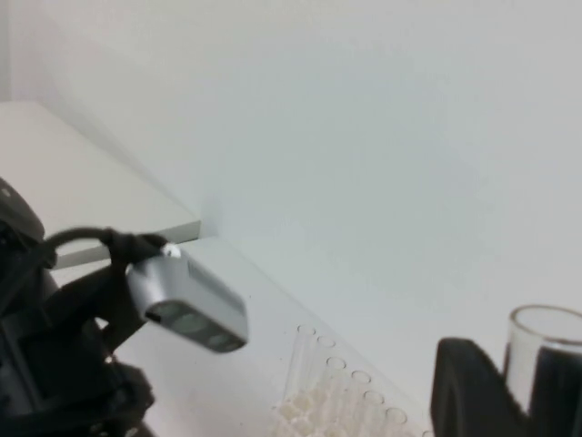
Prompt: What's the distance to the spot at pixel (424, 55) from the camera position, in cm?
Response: 51.8 centimeters or so.

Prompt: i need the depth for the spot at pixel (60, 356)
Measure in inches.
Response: 9.6 inches, roughly.

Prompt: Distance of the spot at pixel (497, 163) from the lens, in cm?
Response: It's 49.1 centimeters away.

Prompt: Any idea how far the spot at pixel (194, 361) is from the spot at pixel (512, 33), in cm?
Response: That's roughly 44.0 centimeters.

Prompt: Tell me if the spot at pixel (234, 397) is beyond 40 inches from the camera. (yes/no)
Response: no

